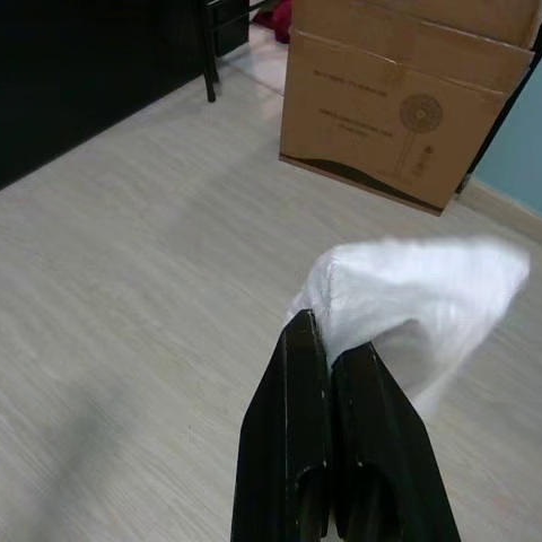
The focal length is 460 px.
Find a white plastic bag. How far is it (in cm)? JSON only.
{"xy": [426, 299], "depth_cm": 9.7}
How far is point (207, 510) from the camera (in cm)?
69.7
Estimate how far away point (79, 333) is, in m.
0.84
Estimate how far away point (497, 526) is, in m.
0.74
